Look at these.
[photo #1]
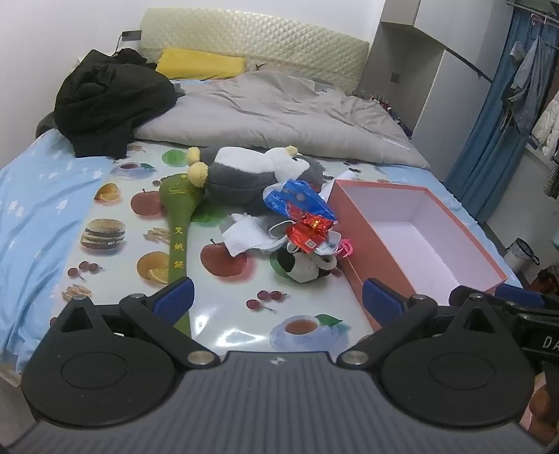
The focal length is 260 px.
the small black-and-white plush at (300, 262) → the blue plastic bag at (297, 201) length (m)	0.138
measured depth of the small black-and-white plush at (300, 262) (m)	0.434
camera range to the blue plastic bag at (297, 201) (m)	0.519
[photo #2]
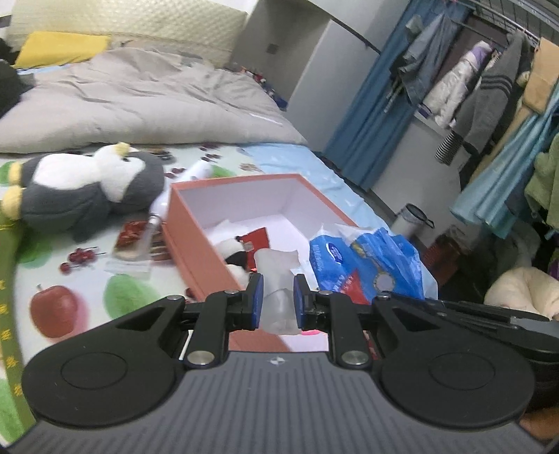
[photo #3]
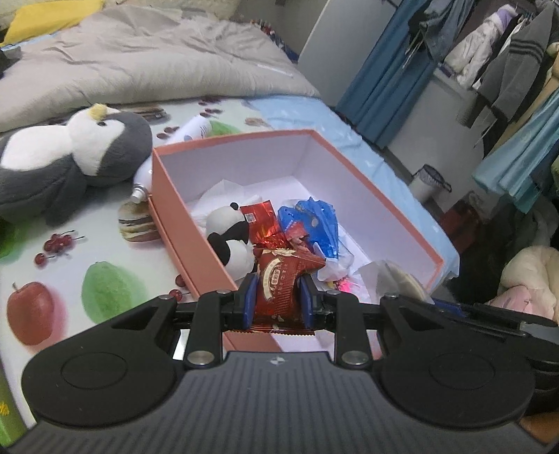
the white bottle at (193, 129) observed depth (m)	0.456
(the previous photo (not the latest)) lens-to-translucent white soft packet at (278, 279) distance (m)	0.152
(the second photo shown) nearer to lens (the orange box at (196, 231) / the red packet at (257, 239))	orange box
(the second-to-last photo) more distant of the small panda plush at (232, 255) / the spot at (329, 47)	spot at (329, 47)
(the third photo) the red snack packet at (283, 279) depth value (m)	0.151
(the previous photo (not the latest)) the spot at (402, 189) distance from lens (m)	2.279
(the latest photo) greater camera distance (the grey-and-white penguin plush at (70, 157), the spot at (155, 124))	spot at (155, 124)
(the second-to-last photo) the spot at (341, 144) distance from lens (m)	2.518
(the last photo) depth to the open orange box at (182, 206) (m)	0.257
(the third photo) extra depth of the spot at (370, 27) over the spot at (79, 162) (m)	1.381
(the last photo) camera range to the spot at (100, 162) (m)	0.297
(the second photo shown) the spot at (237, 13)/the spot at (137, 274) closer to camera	spot at (137, 274)
